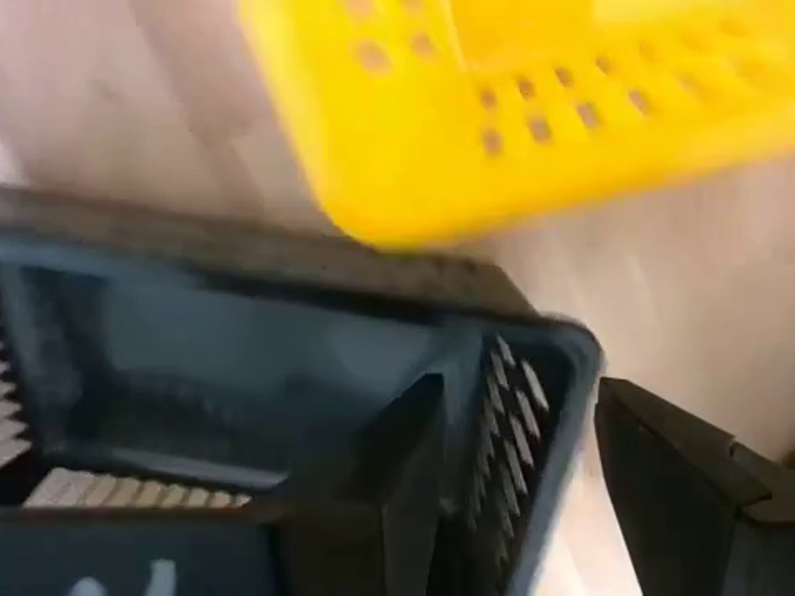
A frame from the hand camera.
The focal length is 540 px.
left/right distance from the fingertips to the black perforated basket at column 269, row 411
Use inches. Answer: 2.8 in left
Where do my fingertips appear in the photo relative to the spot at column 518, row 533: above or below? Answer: Above
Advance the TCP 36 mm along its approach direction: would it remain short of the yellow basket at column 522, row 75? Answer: No
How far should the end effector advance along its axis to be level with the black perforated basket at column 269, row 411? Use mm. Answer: About 39 mm
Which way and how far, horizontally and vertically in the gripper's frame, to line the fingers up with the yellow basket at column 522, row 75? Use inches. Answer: 0.1 in left, then 2.4 in up
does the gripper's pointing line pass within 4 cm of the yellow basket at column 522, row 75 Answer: No
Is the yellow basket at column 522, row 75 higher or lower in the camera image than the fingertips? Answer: Higher
